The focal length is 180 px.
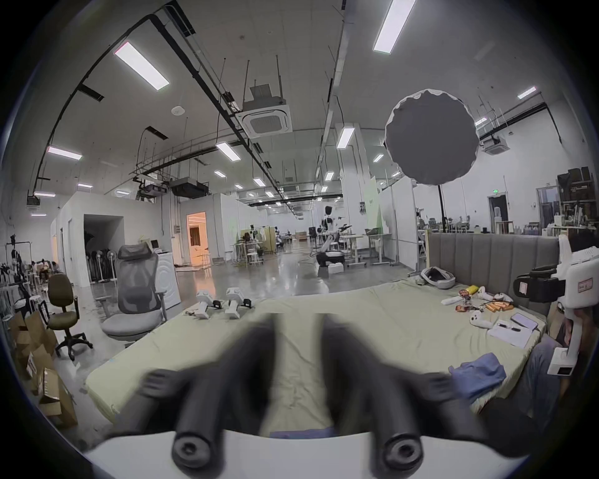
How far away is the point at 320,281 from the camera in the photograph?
11.052 ft

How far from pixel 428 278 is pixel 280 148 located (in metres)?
7.813

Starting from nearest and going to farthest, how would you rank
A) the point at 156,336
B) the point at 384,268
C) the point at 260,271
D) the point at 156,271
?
the point at 156,336 < the point at 156,271 < the point at 384,268 < the point at 260,271

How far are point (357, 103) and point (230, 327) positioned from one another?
21.701 feet

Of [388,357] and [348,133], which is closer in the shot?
[388,357]

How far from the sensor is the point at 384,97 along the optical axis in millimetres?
4014

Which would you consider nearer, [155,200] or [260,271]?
[260,271]

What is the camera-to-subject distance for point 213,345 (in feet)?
2.143

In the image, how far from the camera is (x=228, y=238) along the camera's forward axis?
23.044 ft

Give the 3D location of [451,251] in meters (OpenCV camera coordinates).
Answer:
(1.082, 0.078, 0.957)

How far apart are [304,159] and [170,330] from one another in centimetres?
855.7

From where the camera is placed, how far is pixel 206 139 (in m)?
5.388

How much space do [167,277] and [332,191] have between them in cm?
746.0

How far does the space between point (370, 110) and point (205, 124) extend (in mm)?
5745

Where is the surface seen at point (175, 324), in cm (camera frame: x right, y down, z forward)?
(-75.4, 51.5, 82.6)

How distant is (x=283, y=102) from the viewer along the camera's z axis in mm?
2672

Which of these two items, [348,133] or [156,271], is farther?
[348,133]

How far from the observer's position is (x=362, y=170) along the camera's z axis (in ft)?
20.014

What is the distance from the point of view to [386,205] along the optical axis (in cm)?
388.3

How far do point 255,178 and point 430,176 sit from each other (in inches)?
299.43

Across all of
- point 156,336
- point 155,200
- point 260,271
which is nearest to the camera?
point 156,336

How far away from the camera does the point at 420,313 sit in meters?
0.711

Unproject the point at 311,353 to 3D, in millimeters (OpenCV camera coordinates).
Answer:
(45, 434, 587)
